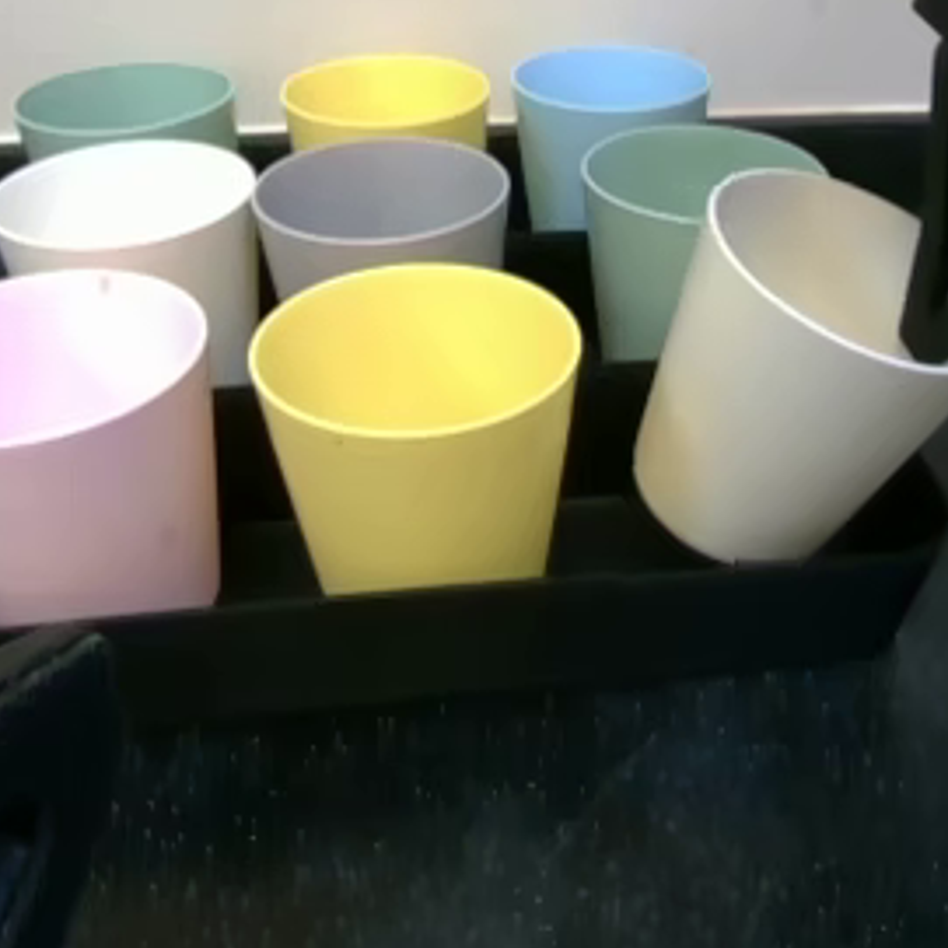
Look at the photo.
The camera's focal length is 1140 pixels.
Input: Which way in the image should the yellow cup located at (418,355) be dragged so it ends up nearer the pink cup located at (29,390), left or right?
Output: left
Input: If I add a logo on one half, which half makes it overlap the green cup located at (659,169), right or left?
Output: right
Input: Using top-left origin pixel coordinates, which of the green cup located at (659,169) or the yellow cup located at (418,355) has the minimum vertical coordinate?
Output: the green cup
Input: If this photo were mirrored left-to-right, would the yellow cup located at (418,355) then appear to the right of the pink cup located at (29,390)?
Output: no
